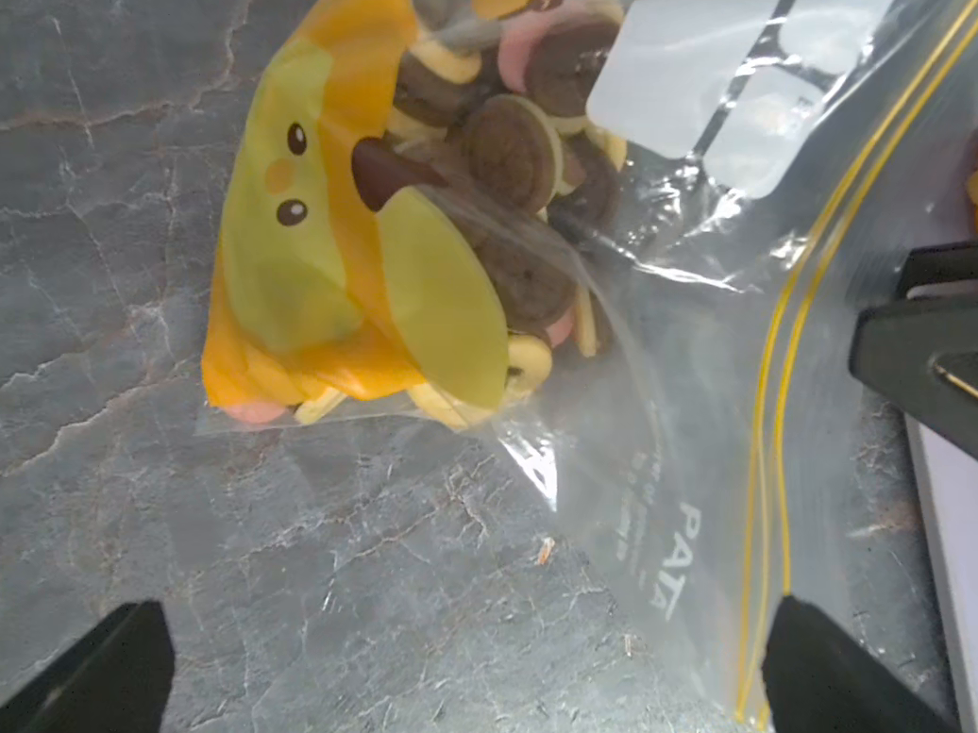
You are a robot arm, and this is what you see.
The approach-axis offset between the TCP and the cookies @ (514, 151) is 91 mm.
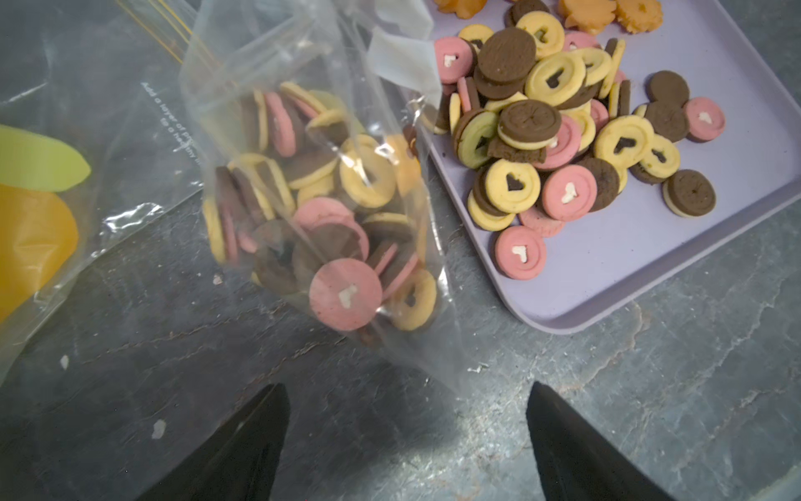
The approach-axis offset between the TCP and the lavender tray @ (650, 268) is 86 mm.
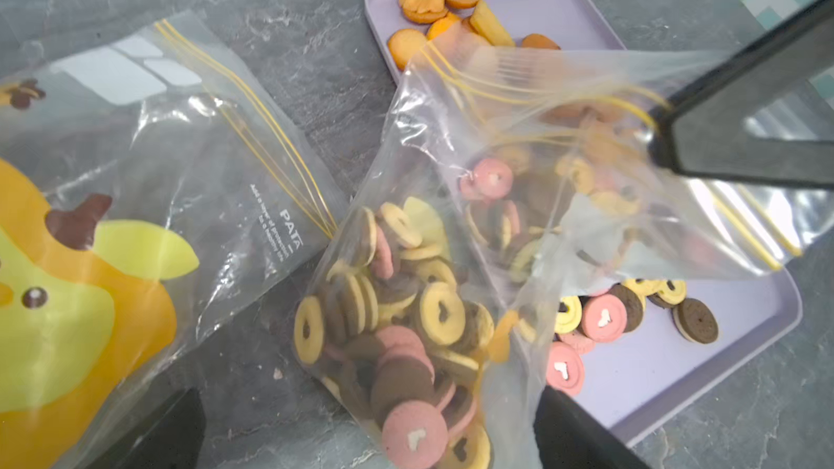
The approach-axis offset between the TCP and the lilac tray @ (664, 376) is 95 mm.
